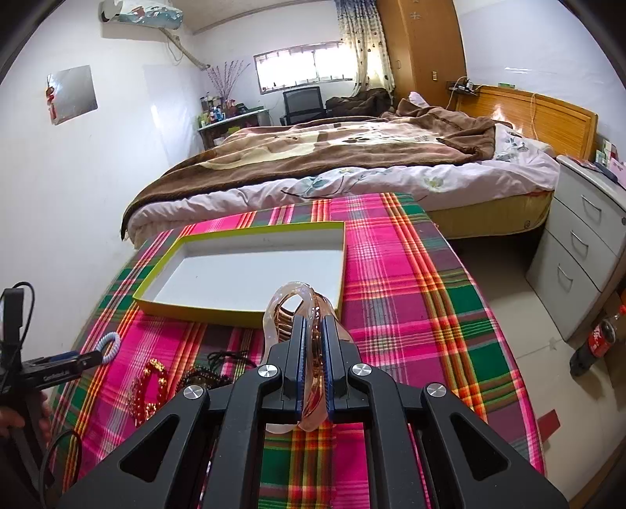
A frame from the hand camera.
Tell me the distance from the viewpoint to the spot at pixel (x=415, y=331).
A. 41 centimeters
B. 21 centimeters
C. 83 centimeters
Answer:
B
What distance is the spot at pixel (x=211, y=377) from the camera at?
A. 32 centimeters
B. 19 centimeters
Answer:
B
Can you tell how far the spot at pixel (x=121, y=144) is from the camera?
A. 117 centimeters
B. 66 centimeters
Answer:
A
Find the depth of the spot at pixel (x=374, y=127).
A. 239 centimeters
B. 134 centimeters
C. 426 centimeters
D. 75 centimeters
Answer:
B
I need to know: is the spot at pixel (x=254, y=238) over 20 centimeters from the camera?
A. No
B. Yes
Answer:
B
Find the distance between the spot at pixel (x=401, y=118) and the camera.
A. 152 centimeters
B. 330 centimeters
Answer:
A
